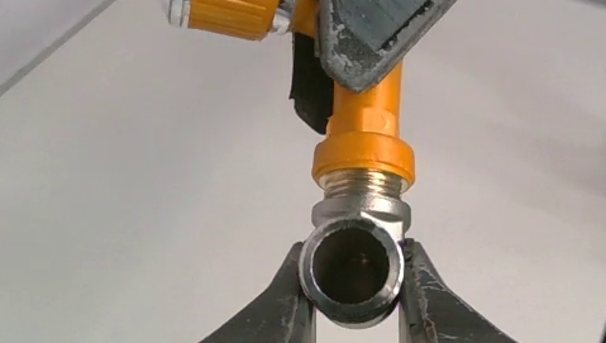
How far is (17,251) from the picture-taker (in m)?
0.554

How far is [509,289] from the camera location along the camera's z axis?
1.525 feet

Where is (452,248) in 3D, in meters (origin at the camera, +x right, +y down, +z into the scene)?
(0.140, 0.072, 0.494)

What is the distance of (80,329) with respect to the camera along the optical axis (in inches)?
19.58

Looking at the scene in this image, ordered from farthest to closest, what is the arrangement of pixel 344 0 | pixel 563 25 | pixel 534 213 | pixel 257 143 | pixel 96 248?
pixel 563 25 → pixel 257 143 → pixel 96 248 → pixel 534 213 → pixel 344 0

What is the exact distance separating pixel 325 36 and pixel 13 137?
59.9cm

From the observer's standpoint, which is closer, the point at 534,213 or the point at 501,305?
the point at 501,305

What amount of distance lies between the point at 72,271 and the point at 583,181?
503 mm

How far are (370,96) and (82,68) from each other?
0.624 m

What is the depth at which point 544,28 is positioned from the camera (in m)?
0.644

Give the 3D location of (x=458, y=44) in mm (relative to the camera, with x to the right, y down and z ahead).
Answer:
(189, -153, 644)

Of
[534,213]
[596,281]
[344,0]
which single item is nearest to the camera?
[344,0]

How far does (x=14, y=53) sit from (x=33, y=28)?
0.039 meters

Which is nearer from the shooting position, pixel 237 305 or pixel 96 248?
pixel 237 305

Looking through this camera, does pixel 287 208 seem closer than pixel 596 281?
No

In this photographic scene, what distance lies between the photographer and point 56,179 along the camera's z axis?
600 millimetres

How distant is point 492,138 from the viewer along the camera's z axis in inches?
22.00

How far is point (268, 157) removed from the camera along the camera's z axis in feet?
1.908

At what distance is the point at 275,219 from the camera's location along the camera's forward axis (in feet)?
1.763

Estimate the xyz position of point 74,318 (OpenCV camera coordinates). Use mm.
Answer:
(-202, 131, 505)

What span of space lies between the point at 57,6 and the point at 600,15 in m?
0.681

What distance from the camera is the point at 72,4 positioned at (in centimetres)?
74.1

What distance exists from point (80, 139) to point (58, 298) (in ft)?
0.610
